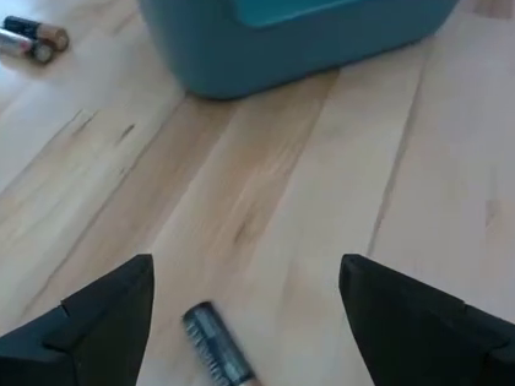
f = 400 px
the black-and-copper battery at pixel (26, 27) relative to gripper (cm): 13 to the left, 8 up, 20 forward
the dark Duracell battery at pixel (233, 376) relative to gripper (cm): 0 to the left, 4 down, 1 forward
